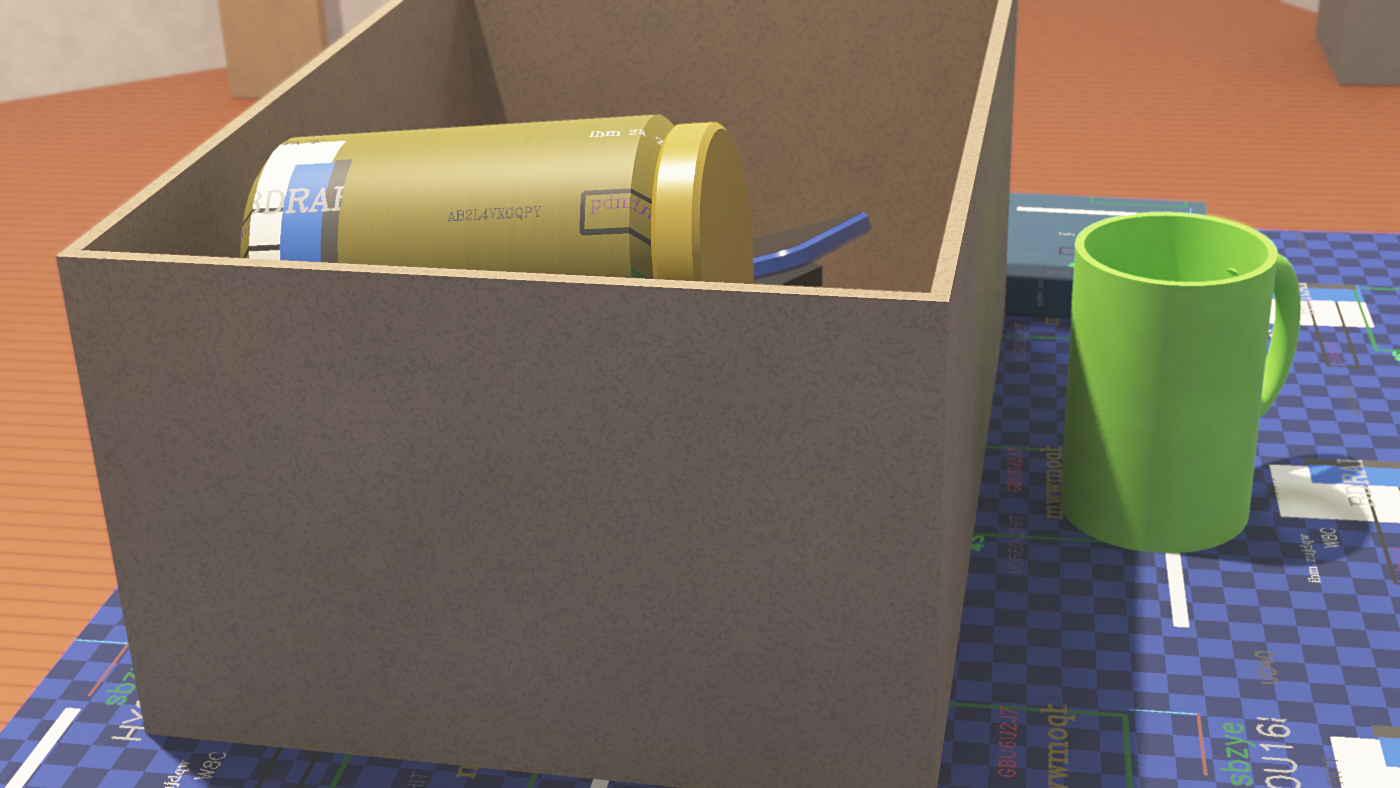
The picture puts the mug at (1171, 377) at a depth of 694 millimeters.
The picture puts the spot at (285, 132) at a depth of 710 millimeters.
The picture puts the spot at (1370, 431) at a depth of 808 millimeters.
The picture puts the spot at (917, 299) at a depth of 519 millimeters.
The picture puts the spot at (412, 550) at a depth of 587 millimeters.
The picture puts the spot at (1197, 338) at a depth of 686 millimeters.
